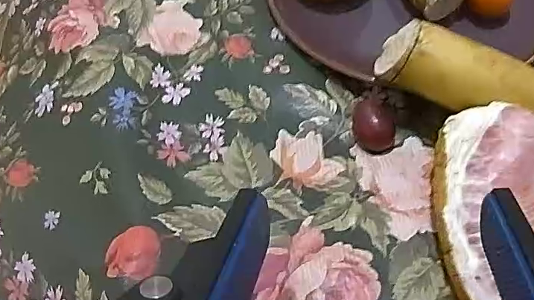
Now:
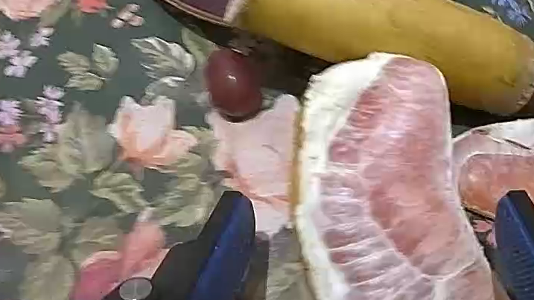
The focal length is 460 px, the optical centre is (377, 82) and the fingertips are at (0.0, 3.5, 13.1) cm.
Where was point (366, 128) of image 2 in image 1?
[491, 153]
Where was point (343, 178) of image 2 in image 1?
[478, 187]
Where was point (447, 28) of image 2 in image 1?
out of view
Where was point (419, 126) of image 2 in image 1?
[526, 153]
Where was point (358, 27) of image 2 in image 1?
[479, 85]
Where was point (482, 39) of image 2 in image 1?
out of view
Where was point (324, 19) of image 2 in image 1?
[457, 78]
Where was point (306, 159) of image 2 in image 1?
[450, 175]
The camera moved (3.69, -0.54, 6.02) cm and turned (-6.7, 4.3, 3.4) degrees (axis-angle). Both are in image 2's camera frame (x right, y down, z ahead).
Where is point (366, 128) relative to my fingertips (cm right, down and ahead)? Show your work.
Same point in image 1: (491, 153)
Lens distortion: small
With the camera's turn undone = (491, 153) rotated by (6.7, -4.3, -3.4) degrees = (456, 92)
Shift in x = 456 − 366 = 90 px
Pixels from centre = 456 − 377 = 79 px
Depth = (focal length × move right − pixels from centre × move ahead) ÷ shift = (460 × 3.69 − 79 × 6.02) ÷ 90 = (1697.4 − 475.58) ÷ 90 = 1221.82 ÷ 90 = 13.6 cm
Right of the camera = (x − centre x) × depth ÷ focal length = (366 − 377) × 13.6 ÷ 460 = -0.3 cm
Down from the camera = (y − centre y) × depth ÷ focal length = (128 − 82) × 13.6 ÷ 460 = 1.4 cm
Offset = (right, down, depth) − fingertips = (-0.3, 1.4, 13.6) − (0.0, 3.5, 13.1) = (-0.3, -2.1, 0.5) cm
Between the fingers? no
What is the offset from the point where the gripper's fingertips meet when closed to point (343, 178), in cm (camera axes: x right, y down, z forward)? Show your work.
Same point in image 1: (478, 187)
Lens distortion: small
With the camera's turn undone = (478, 187) rotated by (6.7, -4.3, -3.4) degrees = (445, 126)
Shift in x = 445 − 343 = 102 px
Pixels from centre = 445 − 377 = 68 px
Depth = (focal length × move right − pixels from centre × move ahead) ÷ shift = (460 × 3.69 − 68 × 6.02) ÷ 102 = (1697.4 − 409.36) ÷ 102 = 1288.04 ÷ 102 = 12.6 cm
Right of the camera = (x − centre x) × depth ÷ focal length = (343 − 377) × 12.6 ÷ 460 = -0.9 cm
Down from the camera = (y − centre y) × depth ÷ focal length = (178 − 82) × 12.6 ÷ 460 = 2.6 cm
Offset = (right, down, depth) − fingertips = (-0.9, 2.6, 12.6) − (0.0, 3.5, 13.1) = (-0.9, -0.9, -0.5) cm
Between the fingers? yes
